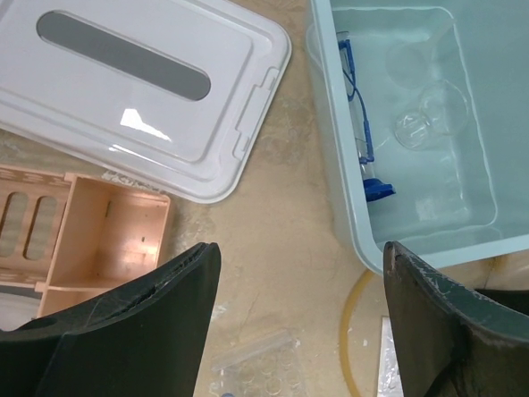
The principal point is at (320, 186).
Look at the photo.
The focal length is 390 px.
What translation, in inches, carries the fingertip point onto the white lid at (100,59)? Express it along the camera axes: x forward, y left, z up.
(8.8, 8.1, 5.8)

